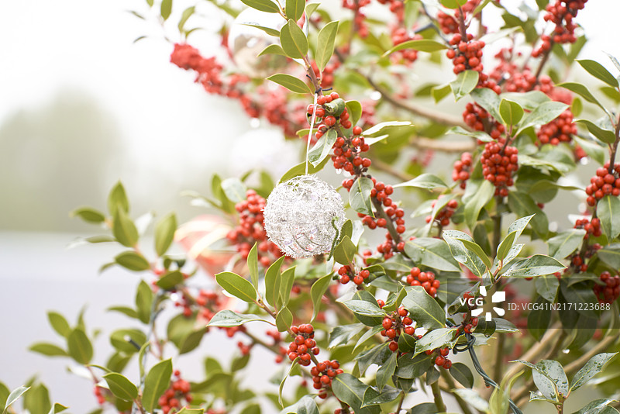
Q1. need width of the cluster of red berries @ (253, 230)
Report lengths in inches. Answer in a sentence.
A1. I'd say 1.7 in.

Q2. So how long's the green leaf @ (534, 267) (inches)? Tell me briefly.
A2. Approximately 2.1 in.

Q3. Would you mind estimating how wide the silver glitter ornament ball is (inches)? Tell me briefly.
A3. 2.8 in

